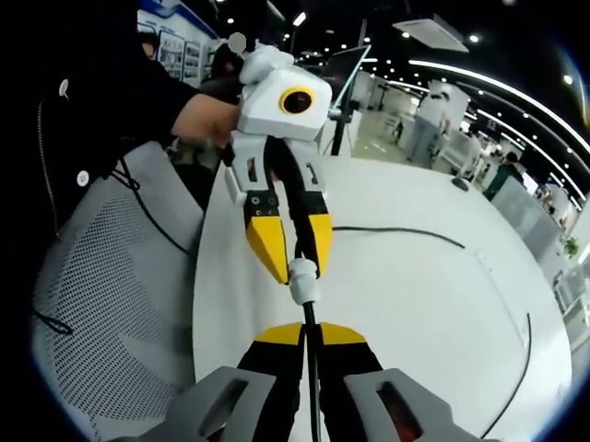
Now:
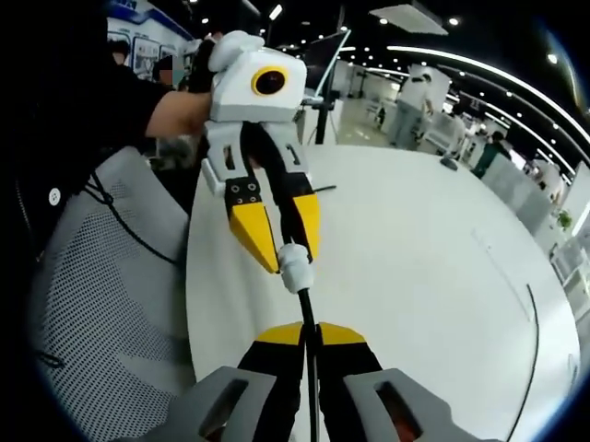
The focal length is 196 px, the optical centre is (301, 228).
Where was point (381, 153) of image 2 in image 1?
[395, 169]
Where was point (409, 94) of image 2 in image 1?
[428, 110]
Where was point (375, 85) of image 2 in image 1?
[395, 98]
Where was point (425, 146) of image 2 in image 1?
[440, 164]
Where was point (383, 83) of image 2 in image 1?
[403, 97]
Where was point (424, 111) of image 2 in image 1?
[441, 129]
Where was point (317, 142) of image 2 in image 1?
[333, 153]
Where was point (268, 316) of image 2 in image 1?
[270, 314]
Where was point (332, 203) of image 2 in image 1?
[343, 213]
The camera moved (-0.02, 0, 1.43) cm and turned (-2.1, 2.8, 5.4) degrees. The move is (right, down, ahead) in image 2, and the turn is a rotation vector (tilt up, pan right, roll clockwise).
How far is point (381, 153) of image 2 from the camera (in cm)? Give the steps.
In image 1: (395, 169)
Lens distortion: too large to triangulate
Estimated depth ≈ 60.6 cm
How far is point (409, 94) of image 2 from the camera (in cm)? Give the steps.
In image 1: (428, 110)
Lens distortion: too large to triangulate
Estimated depth ≈ 227.9 cm
